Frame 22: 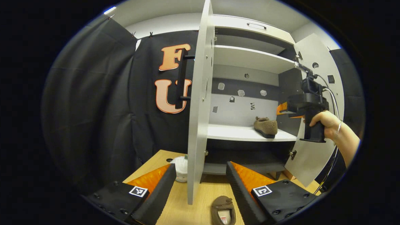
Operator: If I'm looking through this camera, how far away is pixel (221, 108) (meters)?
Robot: roughly 0.701 metres
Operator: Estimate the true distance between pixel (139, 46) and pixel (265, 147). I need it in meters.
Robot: roughly 1.624 metres
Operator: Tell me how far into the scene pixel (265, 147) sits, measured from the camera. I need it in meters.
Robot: roughly 0.653 metres
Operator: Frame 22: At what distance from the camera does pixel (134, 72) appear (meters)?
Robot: roughly 0.871 metres
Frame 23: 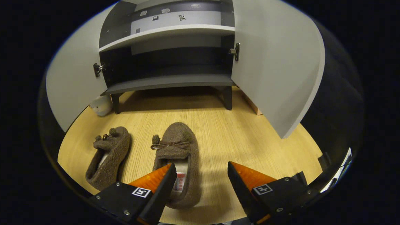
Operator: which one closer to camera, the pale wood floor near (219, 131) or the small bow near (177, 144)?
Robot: the small bow
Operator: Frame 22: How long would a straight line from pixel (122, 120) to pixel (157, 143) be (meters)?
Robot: roughly 0.417 metres
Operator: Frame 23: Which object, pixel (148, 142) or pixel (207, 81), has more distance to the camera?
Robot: pixel (207, 81)
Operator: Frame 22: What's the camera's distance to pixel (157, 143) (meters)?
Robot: roughly 0.939 metres
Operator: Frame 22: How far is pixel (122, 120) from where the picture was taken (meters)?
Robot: roughly 0.779 metres
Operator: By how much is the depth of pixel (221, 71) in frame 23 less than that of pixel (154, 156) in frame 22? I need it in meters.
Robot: 0.295 metres
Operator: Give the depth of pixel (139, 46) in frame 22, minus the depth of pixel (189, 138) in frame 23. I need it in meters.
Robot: 0.634 metres
